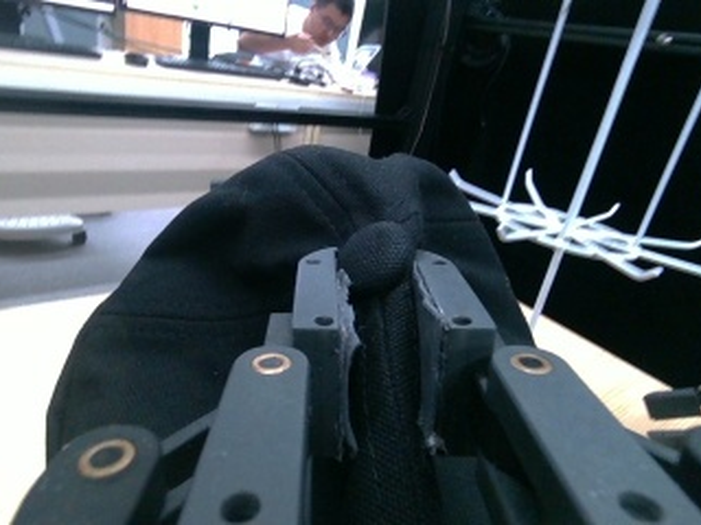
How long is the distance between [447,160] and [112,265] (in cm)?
130.6

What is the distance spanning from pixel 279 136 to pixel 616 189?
1.065 m

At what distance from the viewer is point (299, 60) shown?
6.621 feet

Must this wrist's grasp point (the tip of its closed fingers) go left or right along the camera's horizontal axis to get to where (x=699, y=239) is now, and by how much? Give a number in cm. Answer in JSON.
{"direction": "right", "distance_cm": 80.2}

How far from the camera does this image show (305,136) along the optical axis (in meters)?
1.610

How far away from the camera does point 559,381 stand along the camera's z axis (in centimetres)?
7.3

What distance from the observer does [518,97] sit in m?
1.469

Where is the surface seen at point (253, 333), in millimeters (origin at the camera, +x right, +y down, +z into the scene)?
(-29, 21, 139)

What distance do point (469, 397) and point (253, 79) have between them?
5.775ft

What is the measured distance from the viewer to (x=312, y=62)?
6.584 ft

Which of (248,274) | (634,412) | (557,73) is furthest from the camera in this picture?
(557,73)

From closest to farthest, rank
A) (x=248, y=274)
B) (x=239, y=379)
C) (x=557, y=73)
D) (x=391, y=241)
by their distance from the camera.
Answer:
(x=239, y=379), (x=391, y=241), (x=248, y=274), (x=557, y=73)

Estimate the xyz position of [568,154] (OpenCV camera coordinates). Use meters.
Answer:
(0.606, -0.303, 1.361)

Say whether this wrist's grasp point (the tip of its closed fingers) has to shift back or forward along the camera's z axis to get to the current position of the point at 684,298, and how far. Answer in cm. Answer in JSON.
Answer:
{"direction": "forward", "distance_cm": 104.3}

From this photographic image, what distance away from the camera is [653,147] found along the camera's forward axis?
1.205 m

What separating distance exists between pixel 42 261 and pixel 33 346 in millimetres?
1521

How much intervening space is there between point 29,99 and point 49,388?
0.869 metres

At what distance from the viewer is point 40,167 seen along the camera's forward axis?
1.274 metres

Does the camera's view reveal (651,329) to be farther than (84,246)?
No

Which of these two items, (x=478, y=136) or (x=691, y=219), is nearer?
(x=691, y=219)

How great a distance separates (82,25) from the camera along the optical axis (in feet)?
5.327

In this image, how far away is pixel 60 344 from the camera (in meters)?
0.428

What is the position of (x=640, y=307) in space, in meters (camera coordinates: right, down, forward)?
(0.730, 0.114, 1.238)

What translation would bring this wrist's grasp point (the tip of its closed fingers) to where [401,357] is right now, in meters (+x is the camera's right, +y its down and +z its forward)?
(0.008, 0.013, -0.013)

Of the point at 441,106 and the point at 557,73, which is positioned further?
the point at 441,106

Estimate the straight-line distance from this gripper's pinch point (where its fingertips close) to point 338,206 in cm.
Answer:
4.1

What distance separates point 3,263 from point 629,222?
199.8cm
